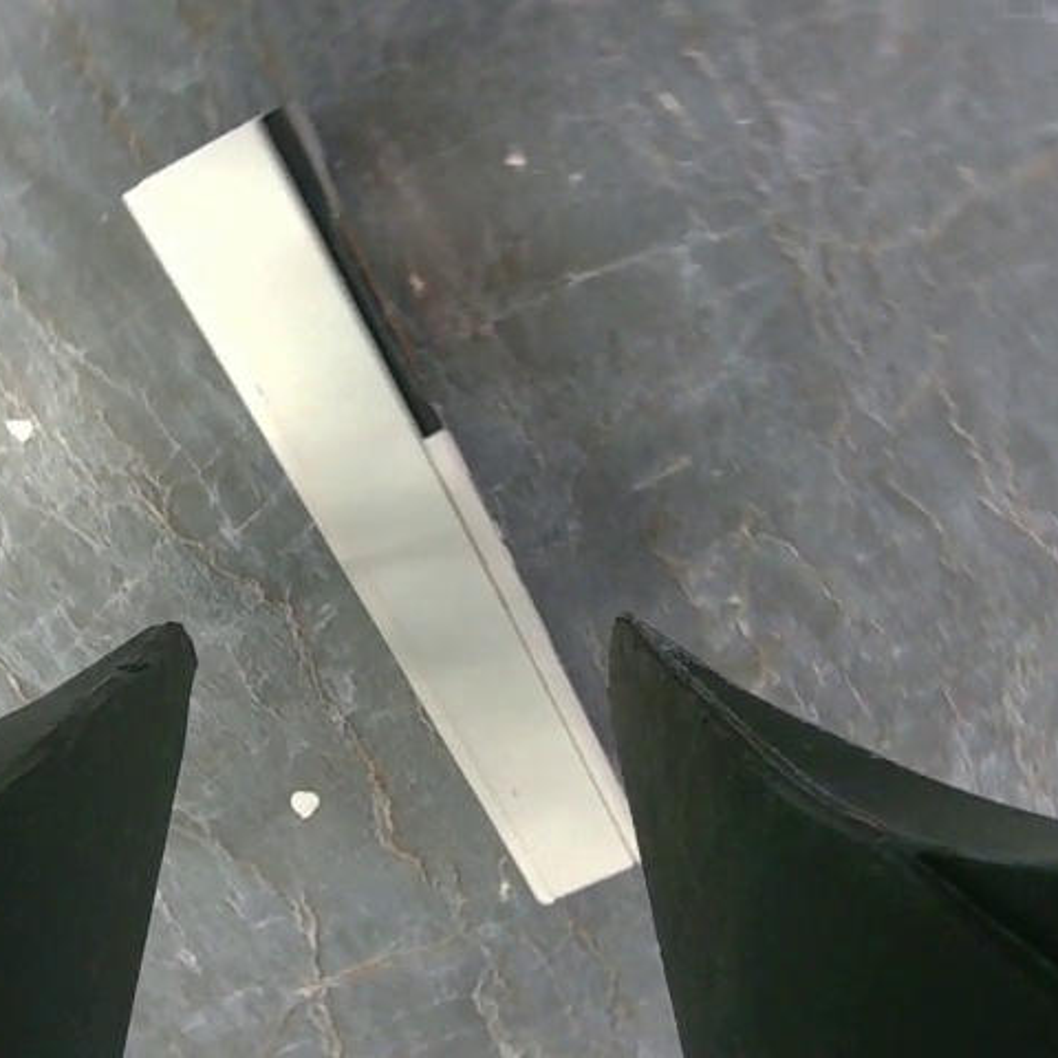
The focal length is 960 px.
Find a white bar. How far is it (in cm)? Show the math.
Position in the image: (380, 479)
Endpoints: (335, 554), (468, 476)
Span in the image = √((468 − 335)² + (554 − 476)²) = 154 px
True span ≈ 2.4 cm
Depth = focal length × true span / span in the image = 960 × 2.4 / 154 = 15.0 cm
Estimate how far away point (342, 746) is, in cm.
20.2
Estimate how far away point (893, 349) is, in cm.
18.3
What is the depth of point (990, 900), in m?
0.052
